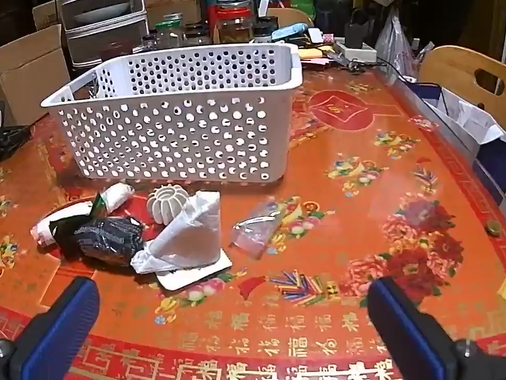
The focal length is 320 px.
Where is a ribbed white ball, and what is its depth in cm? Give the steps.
Pixel: (167, 205)
Edges: (151, 217), (181, 186)
Size in the image = √((181 − 151)² + (217 − 186)²) = 43 px
True size ≈ 4.3 cm
Depth = focal length × true size / size in the image = 320 × 4.3 / 43 = 32.0 cm
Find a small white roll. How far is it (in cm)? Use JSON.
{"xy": [118, 196], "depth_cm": 33.5}
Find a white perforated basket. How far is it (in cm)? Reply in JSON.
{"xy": [175, 121], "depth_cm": 30.4}
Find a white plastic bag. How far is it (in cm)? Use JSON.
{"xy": [188, 237], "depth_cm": 23.8}
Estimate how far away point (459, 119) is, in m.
0.61
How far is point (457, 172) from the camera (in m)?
0.35
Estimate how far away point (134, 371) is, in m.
0.20
